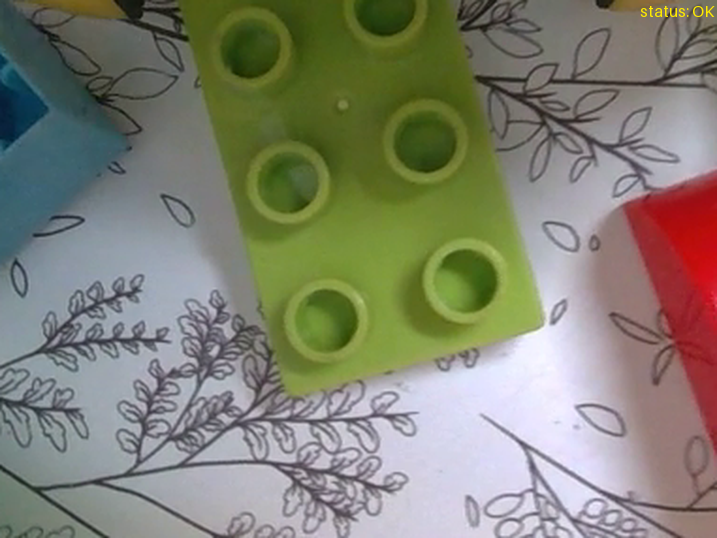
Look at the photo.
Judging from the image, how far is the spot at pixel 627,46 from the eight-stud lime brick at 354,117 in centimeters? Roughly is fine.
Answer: 4 centimeters
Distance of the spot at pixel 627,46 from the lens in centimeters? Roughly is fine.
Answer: 9 centimeters
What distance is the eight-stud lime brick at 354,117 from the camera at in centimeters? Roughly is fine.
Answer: 9 centimeters
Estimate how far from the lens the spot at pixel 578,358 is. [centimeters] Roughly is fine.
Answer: 9 centimeters
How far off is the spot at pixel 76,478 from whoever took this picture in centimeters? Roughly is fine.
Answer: 10 centimeters
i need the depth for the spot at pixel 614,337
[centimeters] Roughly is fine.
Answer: 9 centimeters
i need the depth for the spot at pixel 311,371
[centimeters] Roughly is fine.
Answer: 9 centimeters
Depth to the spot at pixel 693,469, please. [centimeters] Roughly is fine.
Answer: 9 centimeters
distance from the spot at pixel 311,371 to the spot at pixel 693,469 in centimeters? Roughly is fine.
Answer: 5 centimeters
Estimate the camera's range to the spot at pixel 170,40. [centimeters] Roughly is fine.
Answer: 10 centimeters
